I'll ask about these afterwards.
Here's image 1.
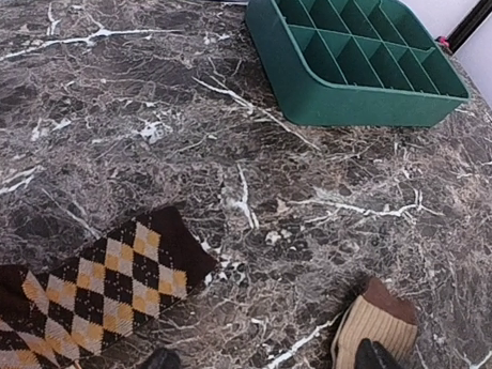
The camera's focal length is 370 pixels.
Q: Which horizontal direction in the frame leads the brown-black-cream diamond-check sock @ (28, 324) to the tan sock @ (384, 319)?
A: Right.
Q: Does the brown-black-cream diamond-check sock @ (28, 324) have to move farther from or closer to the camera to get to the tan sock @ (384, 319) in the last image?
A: Farther.
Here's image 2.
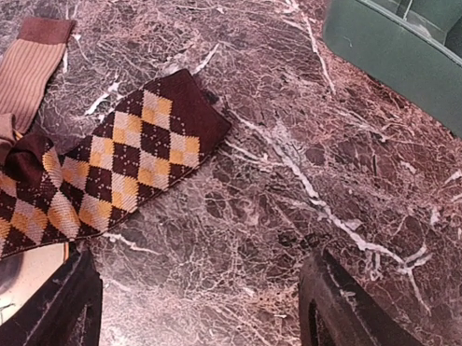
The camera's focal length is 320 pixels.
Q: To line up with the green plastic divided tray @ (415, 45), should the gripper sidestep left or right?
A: Right.
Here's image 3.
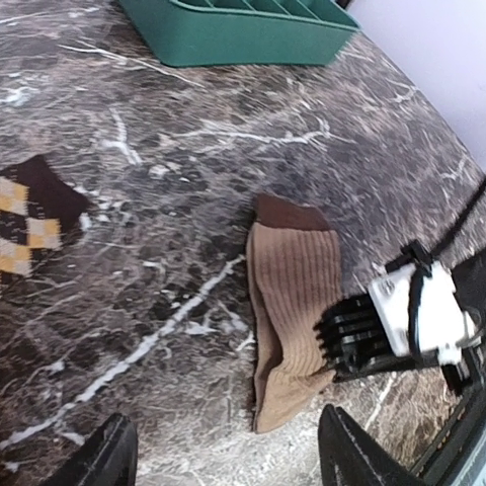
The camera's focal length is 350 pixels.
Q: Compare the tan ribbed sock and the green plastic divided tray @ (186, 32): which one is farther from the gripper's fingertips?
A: The green plastic divided tray.
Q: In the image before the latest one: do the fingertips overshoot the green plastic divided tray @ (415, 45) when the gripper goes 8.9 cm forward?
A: No.
